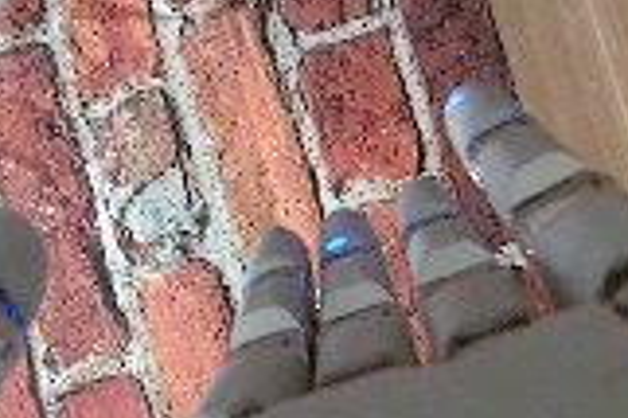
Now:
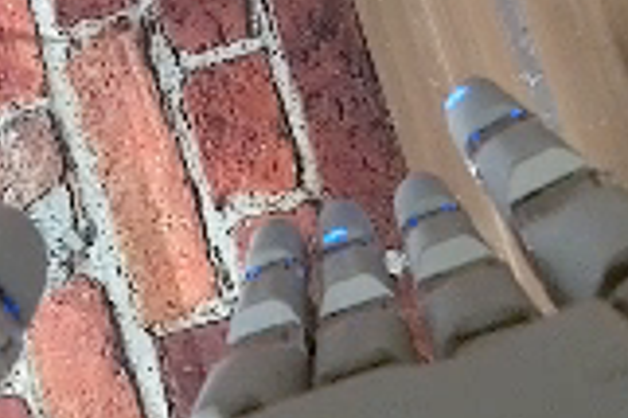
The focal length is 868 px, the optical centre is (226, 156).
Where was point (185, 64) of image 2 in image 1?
[302, 44]
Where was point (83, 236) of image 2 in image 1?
[197, 219]
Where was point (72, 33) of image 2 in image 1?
[185, 10]
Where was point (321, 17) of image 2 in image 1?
out of view
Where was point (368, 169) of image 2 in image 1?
hidden
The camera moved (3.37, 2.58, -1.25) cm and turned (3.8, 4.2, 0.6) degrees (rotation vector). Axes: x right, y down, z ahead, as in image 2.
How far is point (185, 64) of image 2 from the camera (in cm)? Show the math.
Same point in image 1: (302, 44)
Lens distortion: small, but non-square pixels can throw off triangulation
Depth by eye ≈ 56.1 cm
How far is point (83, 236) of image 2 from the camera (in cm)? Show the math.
Same point in image 1: (197, 219)
Lens distortion: small, but non-square pixels can throw off triangulation
Depth by eye ≈ 55.0 cm
